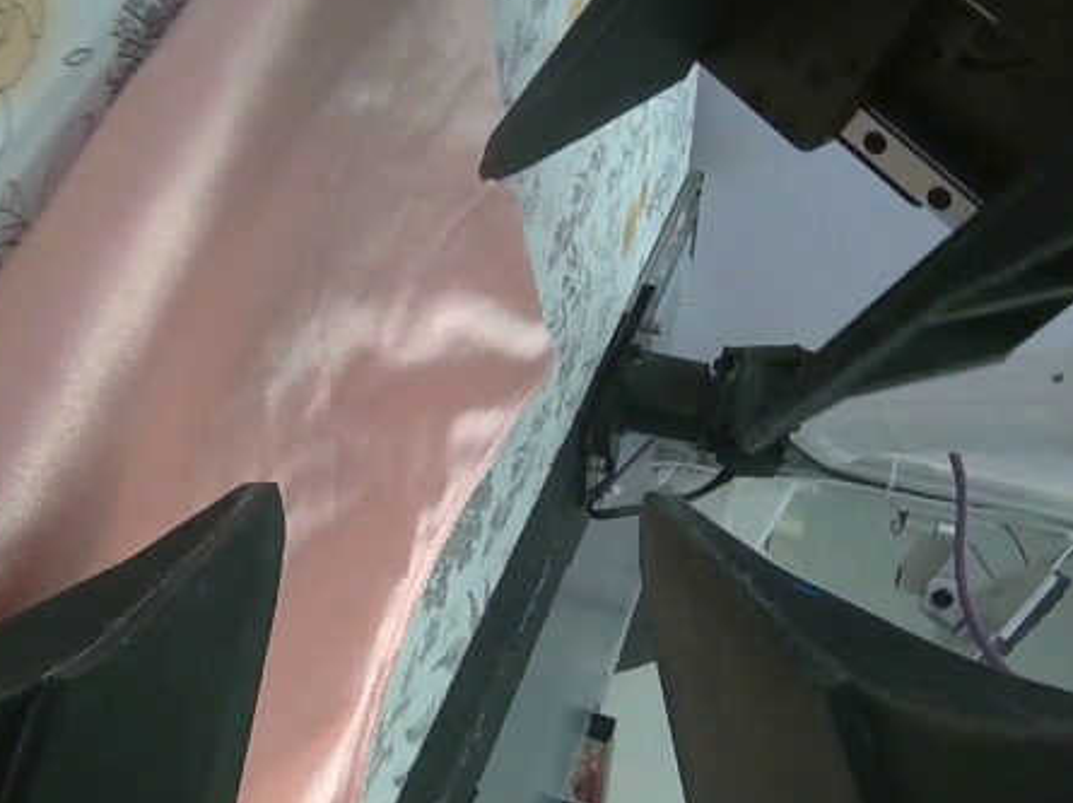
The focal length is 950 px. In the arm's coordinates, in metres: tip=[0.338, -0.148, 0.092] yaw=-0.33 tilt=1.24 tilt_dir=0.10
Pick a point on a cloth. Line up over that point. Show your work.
Cloth: pixel (273, 278)
Going straight down, the gripper lands at: (113, 434)
Gap right in the image ≈ 0.063 m
Gap up in the image ≈ 0.008 m
Image right, in the arm's axes = (cos(yaw), sin(yaw)) = (cos(-0.33), sin(-0.33)) = (0.946, -0.324)
Image up, in the arm's axes = (-sin(yaw), cos(yaw)) = (0.324, 0.946)
Move = gap right × image right + gap up × image up = 0.063 × (0.946, -0.324) + 0.008 × (0.324, 0.946) = (0.062, -0.013) m
Target = tip + move = (0.338, -0.148) + (0.062, -0.013) = (0.400, -0.161) m
Length of the move = √(0.062² + (-0.013)²) = 0.063 m
Lined up before the move (within 0.02 m)? 0.063 ≥ 0.02, so no
